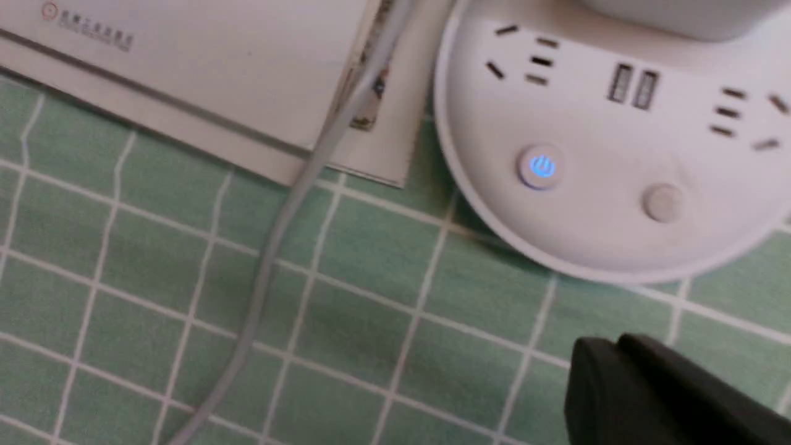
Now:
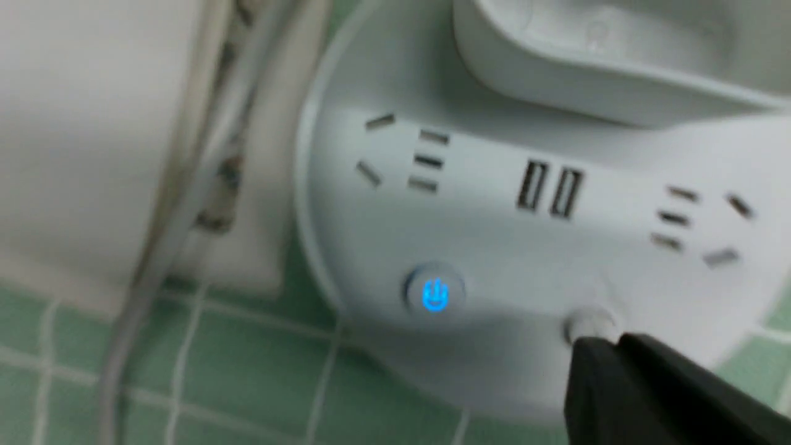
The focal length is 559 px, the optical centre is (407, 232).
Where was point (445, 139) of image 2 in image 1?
[555, 45]
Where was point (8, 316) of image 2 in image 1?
[188, 195]
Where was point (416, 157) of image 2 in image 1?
[533, 58]
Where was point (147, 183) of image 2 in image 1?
[334, 70]
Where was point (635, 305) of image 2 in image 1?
[696, 180]
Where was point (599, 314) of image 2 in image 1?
[670, 189]
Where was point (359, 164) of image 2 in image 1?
[489, 63]
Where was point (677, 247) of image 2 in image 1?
[731, 135]
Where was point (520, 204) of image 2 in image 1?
[611, 97]
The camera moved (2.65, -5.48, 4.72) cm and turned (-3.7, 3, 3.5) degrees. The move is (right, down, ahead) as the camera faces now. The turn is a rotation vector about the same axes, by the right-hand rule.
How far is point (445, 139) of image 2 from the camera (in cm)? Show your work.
In image 1: (555, 45)
Lens distortion: small
Without the rotation = (555, 45) rotated by (3.7, -3, -3.5) degrees = (514, -2)
Shift in y = -2 - 139 = -141 px
Pixels from centre = -2 - 232 = -234 px
Depth = (focal length * move down - pixels from centre * move ahead) / shift = (559 * (-5.48) - (-234) * 4.72) / (-141) = (-3063.32 - (-1104.48)) / (-141) = -1958.84 / (-141) = 13.9 cm
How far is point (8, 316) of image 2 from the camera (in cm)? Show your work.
In image 1: (188, 195)
Lens distortion: small
Without the rotation = (188, 195) rotated by (3.7, -3, -3.5) degrees = (149, 172)
Shift in y = 172 - 316 = -144 px
Pixels from centre = 172 - 232 = -60 px
Depth = (focal length * move down - pixels from centre * move ahead) / shift = (559 * (-5.48) - (-60) * 4.72) / (-144) = (-3063.32 - (-283.2)) / (-144) = -2780.12 / (-144) = 19.3 cm
